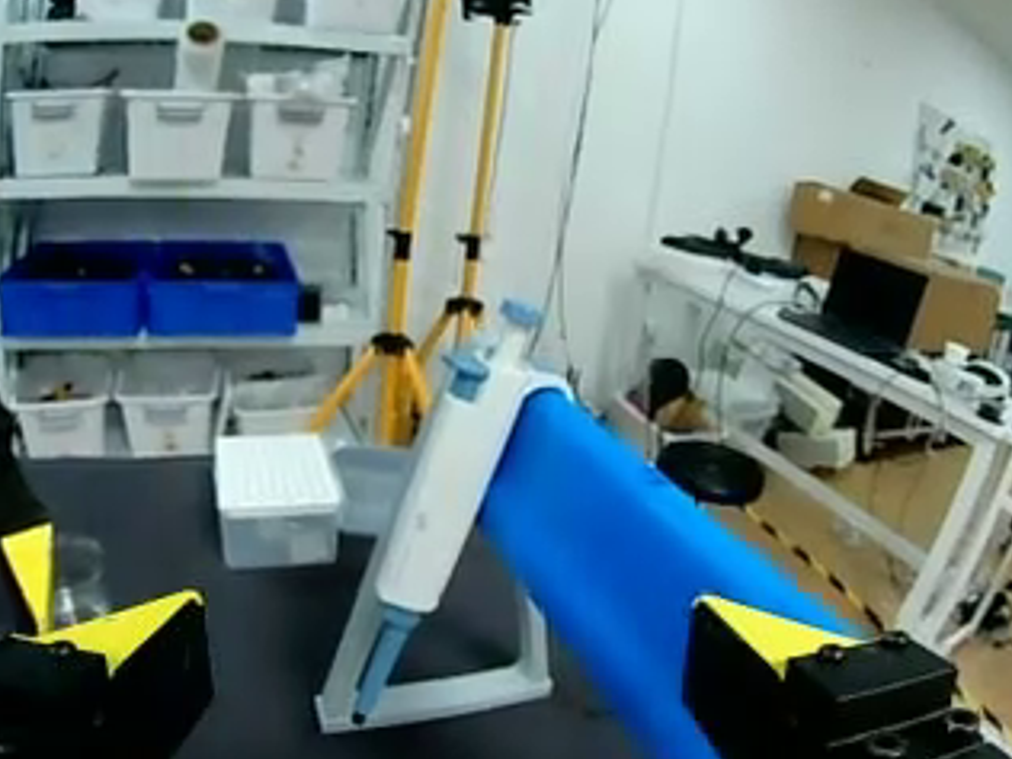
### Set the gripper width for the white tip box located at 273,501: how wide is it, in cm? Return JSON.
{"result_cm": 10.8}

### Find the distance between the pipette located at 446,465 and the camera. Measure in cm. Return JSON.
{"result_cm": 27.6}

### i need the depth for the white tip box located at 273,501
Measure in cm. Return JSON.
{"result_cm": 54.0}

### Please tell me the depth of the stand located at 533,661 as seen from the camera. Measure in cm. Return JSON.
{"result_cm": 43.3}

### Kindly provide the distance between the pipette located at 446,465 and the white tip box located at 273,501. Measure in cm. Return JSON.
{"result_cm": 31.0}

